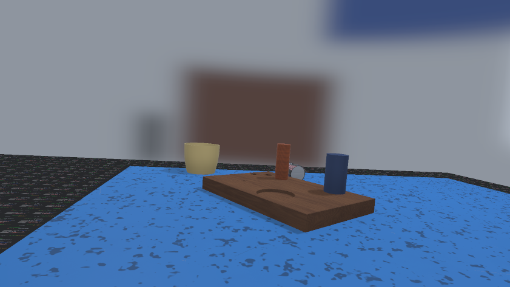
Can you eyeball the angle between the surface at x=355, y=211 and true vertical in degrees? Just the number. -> 0
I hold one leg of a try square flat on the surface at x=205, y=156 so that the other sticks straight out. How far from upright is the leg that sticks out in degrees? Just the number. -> 85
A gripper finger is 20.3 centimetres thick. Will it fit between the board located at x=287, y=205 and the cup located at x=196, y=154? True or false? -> False.
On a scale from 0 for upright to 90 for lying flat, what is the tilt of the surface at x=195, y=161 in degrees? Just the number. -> 8
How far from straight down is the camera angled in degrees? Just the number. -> 86
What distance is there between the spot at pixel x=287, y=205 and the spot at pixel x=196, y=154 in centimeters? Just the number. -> 28.5
